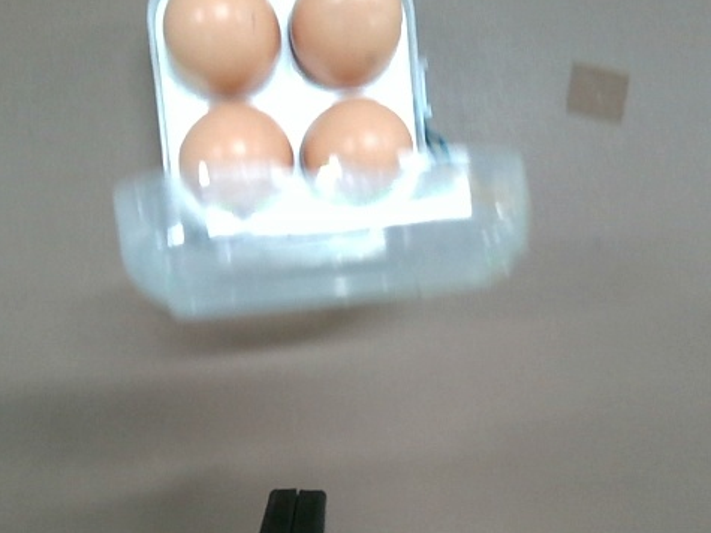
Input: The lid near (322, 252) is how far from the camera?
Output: 21.3 cm or so.
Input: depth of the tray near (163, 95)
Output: Approximately 22.1 cm.
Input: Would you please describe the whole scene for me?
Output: A white container holding brown eggs is at the top of the view, with a clear, shiny plastic cover at its near end. It rests on a plain greyish-brown surface that has a small brown square on it to the right. Black gripper tips are just visible at the bottom edge.
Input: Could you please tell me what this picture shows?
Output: It shows brown eggs in a white holder with a clear plastic lid, on a plain greyish-brown surface, with the tip of a black gripper at the bottom edge.
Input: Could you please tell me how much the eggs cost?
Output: I can't tell from the photo.
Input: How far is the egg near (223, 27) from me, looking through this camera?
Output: The egg near (223, 27) sits about 20.2 cm away.
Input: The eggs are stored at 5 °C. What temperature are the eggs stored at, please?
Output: The eggs are stored at 5 °C.
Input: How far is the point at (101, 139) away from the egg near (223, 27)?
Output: My estimate is 8.1 cm.
